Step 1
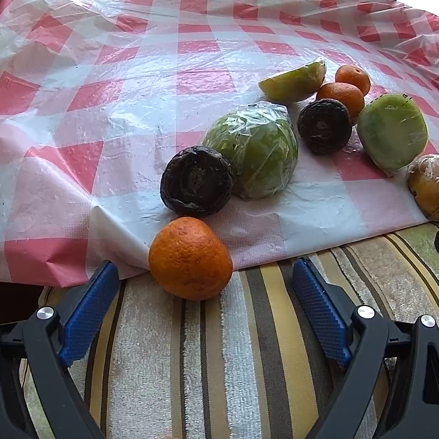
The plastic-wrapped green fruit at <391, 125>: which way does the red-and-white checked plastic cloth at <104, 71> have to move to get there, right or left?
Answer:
right
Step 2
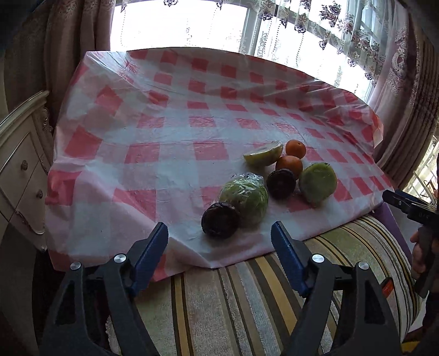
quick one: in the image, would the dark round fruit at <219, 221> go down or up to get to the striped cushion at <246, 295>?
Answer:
down
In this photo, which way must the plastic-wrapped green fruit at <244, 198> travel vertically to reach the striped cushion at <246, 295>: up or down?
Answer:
down
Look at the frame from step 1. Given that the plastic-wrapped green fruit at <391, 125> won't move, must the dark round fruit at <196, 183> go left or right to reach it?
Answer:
right
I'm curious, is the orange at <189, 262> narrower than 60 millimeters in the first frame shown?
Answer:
Yes.
